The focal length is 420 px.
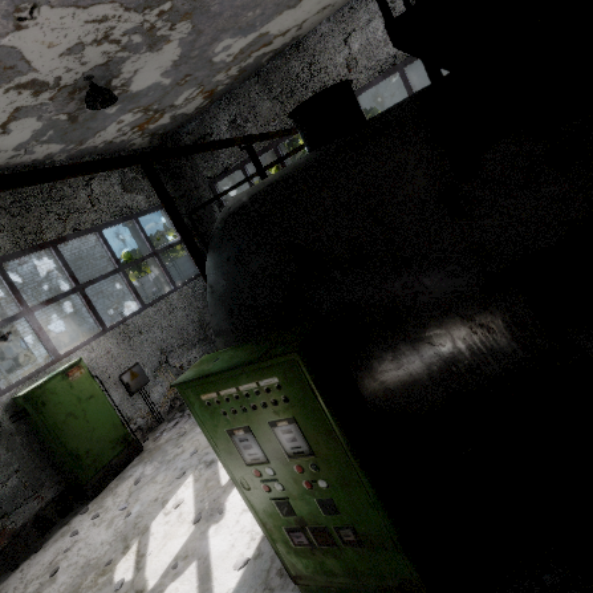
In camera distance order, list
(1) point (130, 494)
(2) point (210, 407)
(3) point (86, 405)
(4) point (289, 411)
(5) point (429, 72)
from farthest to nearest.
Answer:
(3) point (86, 405) > (1) point (130, 494) > (2) point (210, 407) > (4) point (289, 411) > (5) point (429, 72)

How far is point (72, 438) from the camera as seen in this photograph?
8.55m

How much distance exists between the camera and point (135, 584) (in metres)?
5.55

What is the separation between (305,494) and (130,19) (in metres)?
7.00

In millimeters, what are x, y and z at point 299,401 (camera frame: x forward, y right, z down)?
(3089, 22, 749)

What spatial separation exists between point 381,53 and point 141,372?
972cm

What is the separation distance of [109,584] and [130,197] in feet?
30.9

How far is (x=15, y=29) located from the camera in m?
5.39

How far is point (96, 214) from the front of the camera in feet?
36.1

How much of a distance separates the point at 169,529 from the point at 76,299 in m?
33.0

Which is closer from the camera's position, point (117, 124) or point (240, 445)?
point (240, 445)

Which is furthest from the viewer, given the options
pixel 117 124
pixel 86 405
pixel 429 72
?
pixel 117 124

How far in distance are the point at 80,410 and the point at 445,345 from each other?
8183 millimetres

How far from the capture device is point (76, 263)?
35.8 m

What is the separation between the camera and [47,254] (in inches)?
1340

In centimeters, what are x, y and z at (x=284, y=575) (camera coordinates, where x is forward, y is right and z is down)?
(451, -12, 288)

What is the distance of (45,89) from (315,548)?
7.95 m

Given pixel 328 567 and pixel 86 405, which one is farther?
pixel 86 405

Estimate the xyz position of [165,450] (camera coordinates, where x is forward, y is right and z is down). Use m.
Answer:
(9.05, -2.74, 3.20)

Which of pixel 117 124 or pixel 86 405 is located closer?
pixel 86 405

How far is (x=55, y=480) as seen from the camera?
8.53m

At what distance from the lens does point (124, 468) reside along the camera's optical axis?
9.17m

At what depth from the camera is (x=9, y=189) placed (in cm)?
335
